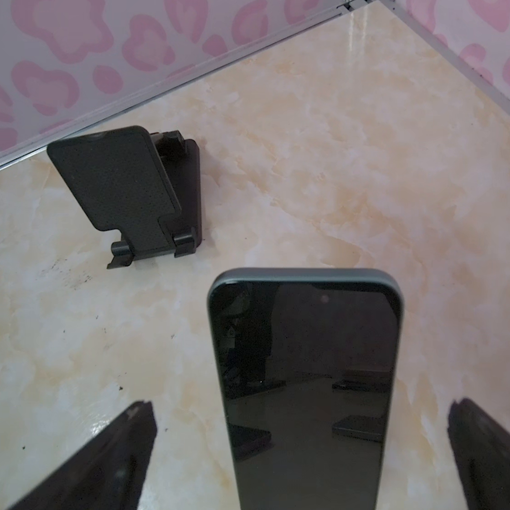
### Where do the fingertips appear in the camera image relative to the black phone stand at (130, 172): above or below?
below

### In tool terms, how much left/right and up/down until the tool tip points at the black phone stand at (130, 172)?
left by 117 millimeters, up by 32 millimeters

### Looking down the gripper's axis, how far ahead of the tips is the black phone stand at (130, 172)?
approx. 154 millimeters

